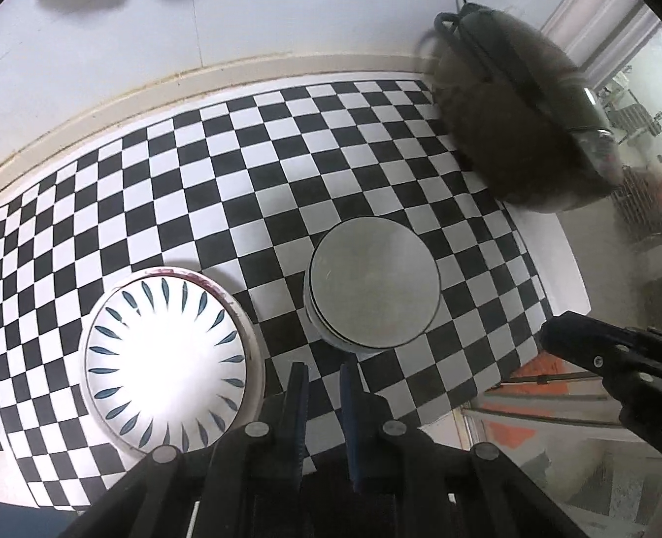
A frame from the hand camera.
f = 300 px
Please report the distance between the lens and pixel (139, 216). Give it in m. Approximately 0.317 m.
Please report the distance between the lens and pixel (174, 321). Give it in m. Approximately 0.285 m.
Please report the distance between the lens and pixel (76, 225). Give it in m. Approximately 0.299 m.
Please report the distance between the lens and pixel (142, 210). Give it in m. Approximately 0.320 m.
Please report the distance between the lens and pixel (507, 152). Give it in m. Approximately 0.350 m.
